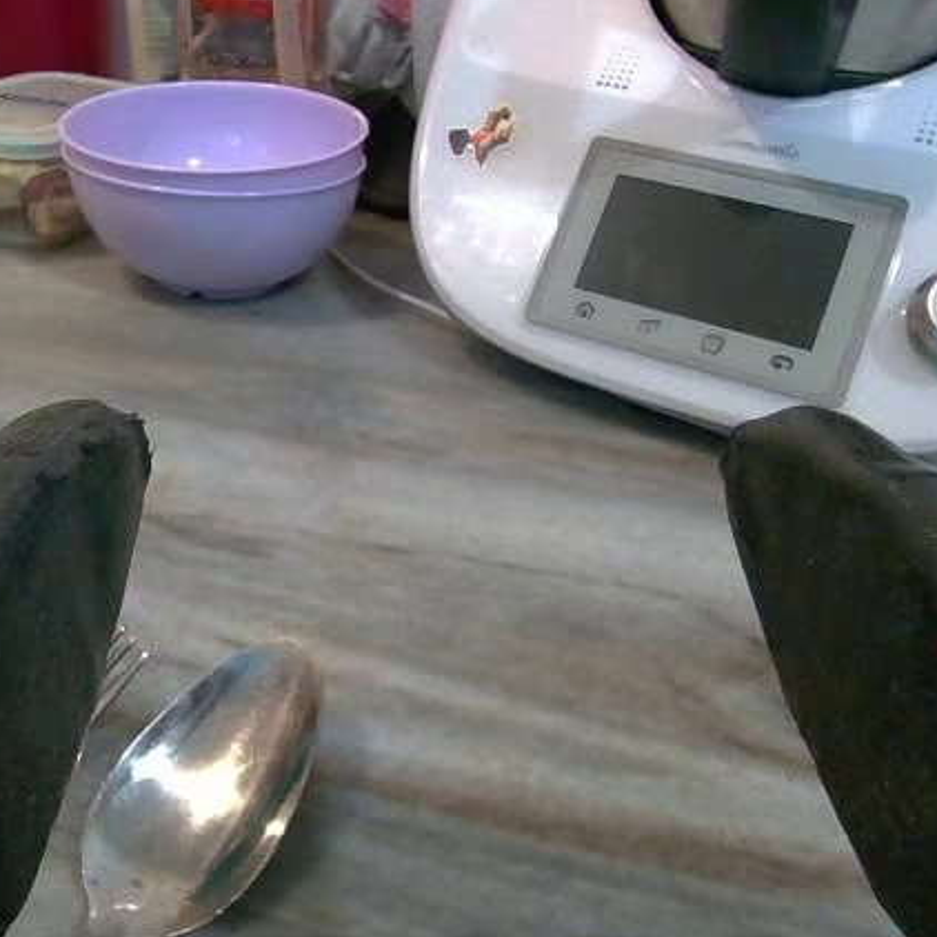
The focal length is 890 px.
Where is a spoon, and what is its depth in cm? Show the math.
Pixel: (198, 796)
Opposite edges: (138, 740), (268, 861)
Span in pixels = √((268 - 138)² + (861 - 740)²) = 178 px
Real span ≈ 3.7 cm
Distance from the camera = focal length · real span / span in pixels = 890 · 3.7 / 178 = 18.5 cm
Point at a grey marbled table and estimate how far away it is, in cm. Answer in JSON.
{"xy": [525, 540], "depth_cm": 28.8}
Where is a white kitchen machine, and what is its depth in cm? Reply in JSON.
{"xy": [744, 183], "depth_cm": 34.0}
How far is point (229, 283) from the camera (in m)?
0.409
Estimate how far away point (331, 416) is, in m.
0.345
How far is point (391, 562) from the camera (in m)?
0.273
